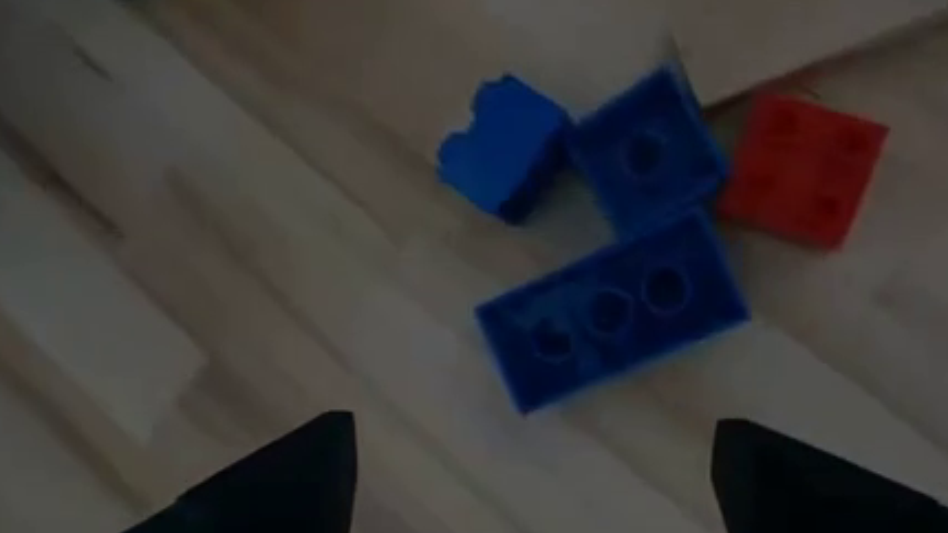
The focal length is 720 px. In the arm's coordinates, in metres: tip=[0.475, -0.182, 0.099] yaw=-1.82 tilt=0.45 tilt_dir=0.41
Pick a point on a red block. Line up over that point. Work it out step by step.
Red block: at (810, 148)
Going straight down, the gripper lands at: (602, 387)
Error right in the picture ≈ 0.049 m
Error up in the picture ≈ 0.059 m
Picture right, in the arm's axes = (cos(yaw), sin(yaw)) = (cos(-1.82), sin(-1.82)) = (-0.247, -0.969)
Picture up, in the arm's axes = (-sin(yaw), cos(yaw)) = (0.969, -0.247)
Move = error right × picture right + error up × picture up = 0.049 × (-0.247, -0.969) + 0.059 × (0.969, -0.247) = (0.045, -0.062) m
New position = tip + move = (0.475, -0.182) + (0.045, -0.062) = (0.520, -0.244) m
Distance to move = √(0.045² + (-0.062)²) = 0.077 m
Lined up to begin with (within 0.02 m)? 0.077 ≥ 0.02, so no
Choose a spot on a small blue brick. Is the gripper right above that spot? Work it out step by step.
Small blue brick: at (642, 296)
Going straight down, the gripper lands at: (602, 387)
Error right in the picture ≈ 0.010 m
Error up in the picture ≈ 0.023 m
Picture right, in the arm's axes = (cos(yaw), sin(yaw)) = (cos(-1.82), sin(-1.82)) = (-0.247, -0.969)
Picture up, in the arm's axes = (-sin(yaw), cos(yaw)) = (0.969, -0.247)
Move = error right × picture right + error up × picture up = 0.010 × (-0.247, -0.969) + 0.023 × (0.969, -0.247) = (0.020, -0.015) m
New position = tip + move = (0.475, -0.182) + (0.020, -0.015) = (0.495, -0.197) m
Distance to move = √(0.020² + (-0.015)²) = 0.025 m
Lined up (within 0.02 m)? 0.025 ≥ 0.02, so no
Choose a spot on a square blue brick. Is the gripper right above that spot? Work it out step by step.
Square blue brick: at (649, 157)
Going straight down, the gripper lands at: (602, 387)
Error right in the picture ≈ 0.011 m
Error up in the picture ≈ 0.058 m
Picture right, in the arm's axes = (cos(yaw), sin(yaw)) = (cos(-1.82), sin(-1.82)) = (-0.247, -0.969)
Picture up, in the arm's axes = (-sin(yaw), cos(yaw)) = (0.969, -0.247)
Move = error right × picture right + error up × picture up = 0.011 × (-0.247, -0.969) + 0.058 × (0.969, -0.247) = (0.053, -0.025) m
New position = tip + move = (0.475, -0.182) + (0.053, -0.025) = (0.528, -0.207) m
Distance to move = √(0.053² + (-0.025)²) = 0.059 m
Lined up (within 0.02 m)? 0.059 ≥ 0.02, so no
